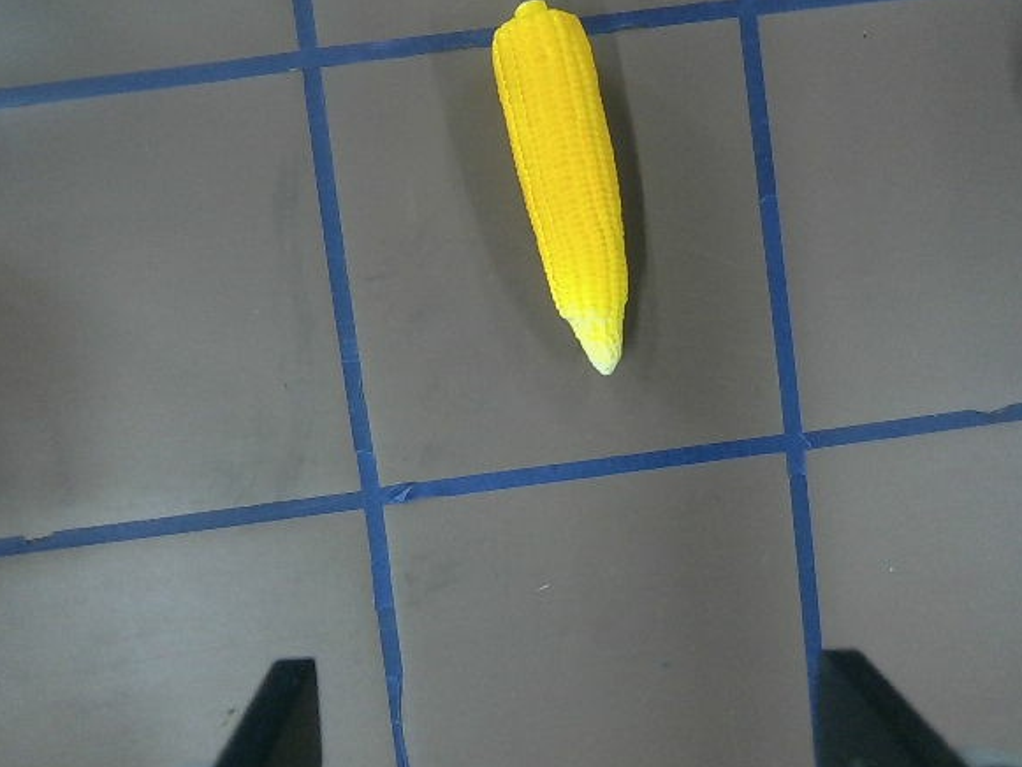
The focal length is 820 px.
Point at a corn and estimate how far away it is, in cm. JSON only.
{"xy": [542, 50], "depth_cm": 38.4}
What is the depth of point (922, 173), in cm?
44.2
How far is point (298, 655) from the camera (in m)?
0.452
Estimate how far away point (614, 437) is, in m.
0.448
